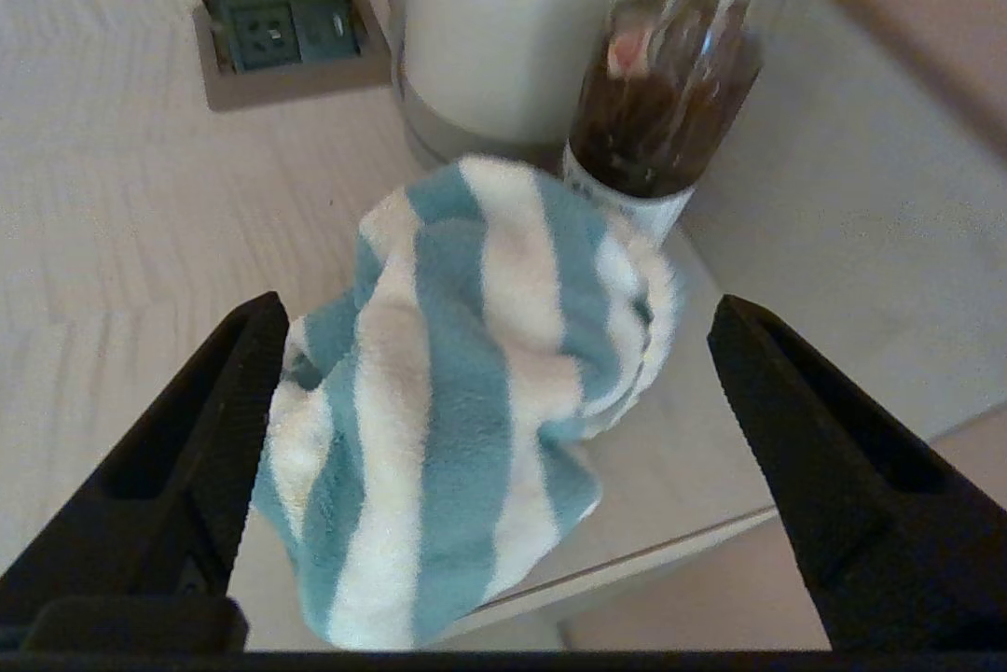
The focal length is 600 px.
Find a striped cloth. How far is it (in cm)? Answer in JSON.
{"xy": [483, 353], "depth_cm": 20.4}
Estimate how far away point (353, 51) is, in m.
0.412
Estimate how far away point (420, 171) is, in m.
0.378
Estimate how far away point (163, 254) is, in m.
0.342
